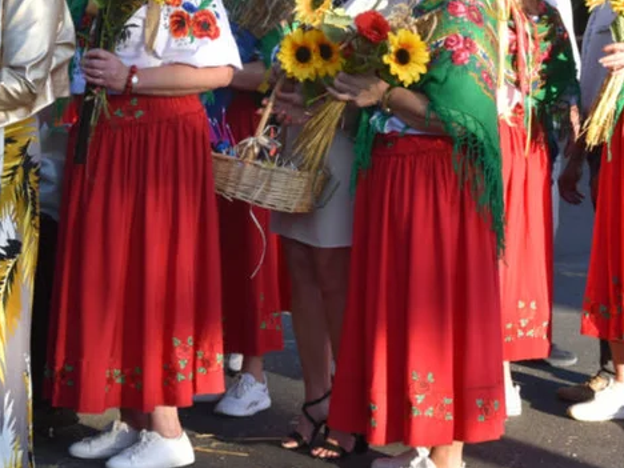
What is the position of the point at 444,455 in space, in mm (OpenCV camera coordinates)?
(462, 776, 5305)

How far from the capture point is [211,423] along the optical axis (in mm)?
6189

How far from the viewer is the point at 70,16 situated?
4.81m

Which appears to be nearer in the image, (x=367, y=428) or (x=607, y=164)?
(x=367, y=428)

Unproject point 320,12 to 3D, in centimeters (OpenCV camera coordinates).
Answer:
(3, -80, 528)

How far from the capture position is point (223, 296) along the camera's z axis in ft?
20.6

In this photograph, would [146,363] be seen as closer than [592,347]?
Yes

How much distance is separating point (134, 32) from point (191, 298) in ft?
3.23

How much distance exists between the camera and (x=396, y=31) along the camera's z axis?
500 cm

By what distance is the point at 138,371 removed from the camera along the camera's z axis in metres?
5.31

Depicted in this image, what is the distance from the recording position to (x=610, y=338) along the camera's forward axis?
6.39 m

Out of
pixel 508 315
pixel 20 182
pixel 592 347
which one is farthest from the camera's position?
pixel 592 347

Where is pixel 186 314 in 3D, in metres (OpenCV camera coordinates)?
(-0.46, 0.29, 5.34)

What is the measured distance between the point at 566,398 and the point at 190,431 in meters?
1.75

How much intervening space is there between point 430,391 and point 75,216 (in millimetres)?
1414

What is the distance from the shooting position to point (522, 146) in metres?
6.32

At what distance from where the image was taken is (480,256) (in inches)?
203

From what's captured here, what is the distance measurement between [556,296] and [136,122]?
4519 millimetres

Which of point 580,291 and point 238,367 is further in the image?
point 580,291

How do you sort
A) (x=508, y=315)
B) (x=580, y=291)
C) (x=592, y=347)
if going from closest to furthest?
(x=508, y=315)
(x=592, y=347)
(x=580, y=291)

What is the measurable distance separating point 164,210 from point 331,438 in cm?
115

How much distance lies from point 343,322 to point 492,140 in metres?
0.86

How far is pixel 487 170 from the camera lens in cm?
513
